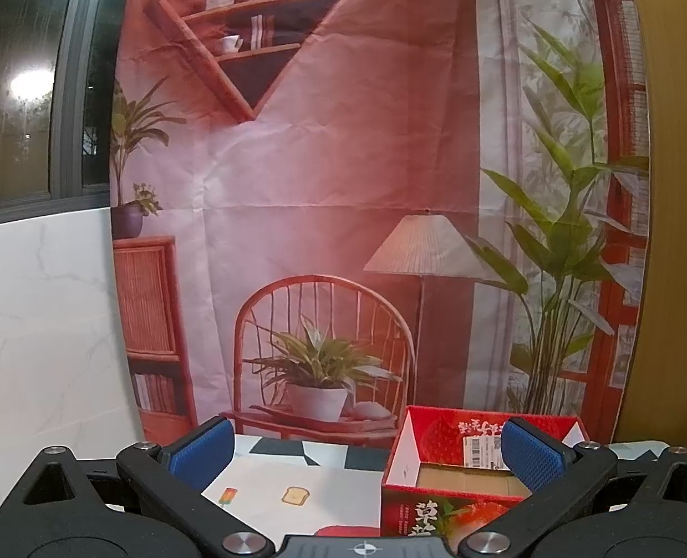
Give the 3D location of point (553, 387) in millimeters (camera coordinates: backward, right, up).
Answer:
(-795, 458, -229)

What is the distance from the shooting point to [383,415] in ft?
2.90

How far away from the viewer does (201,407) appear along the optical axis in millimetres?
966

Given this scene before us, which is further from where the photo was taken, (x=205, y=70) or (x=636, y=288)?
(x=205, y=70)

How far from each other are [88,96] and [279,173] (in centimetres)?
88.2

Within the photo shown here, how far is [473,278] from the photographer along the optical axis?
2.600ft

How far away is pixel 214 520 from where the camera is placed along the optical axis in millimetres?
63

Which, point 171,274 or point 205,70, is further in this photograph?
point 171,274

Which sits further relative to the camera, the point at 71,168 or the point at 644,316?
the point at 71,168

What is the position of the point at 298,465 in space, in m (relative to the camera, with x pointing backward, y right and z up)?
(-0.704, -0.088, -0.340)

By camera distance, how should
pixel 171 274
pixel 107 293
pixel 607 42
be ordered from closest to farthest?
pixel 607 42 → pixel 171 274 → pixel 107 293

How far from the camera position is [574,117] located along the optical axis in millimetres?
693

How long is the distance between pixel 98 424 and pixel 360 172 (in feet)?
3.50

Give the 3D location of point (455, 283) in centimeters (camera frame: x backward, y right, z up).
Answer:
(-80.1, 22.2, -0.6)

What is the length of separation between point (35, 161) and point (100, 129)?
9.82 inches

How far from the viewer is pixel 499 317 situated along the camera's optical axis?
0.80m

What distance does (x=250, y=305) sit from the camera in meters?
0.89

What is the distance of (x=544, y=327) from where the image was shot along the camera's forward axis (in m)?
0.78

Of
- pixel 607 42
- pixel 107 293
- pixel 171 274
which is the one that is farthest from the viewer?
pixel 107 293

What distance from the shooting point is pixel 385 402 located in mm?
879

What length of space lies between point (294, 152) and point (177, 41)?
0.43m

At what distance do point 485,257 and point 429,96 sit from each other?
33.6 centimetres

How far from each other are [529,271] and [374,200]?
0.34 meters
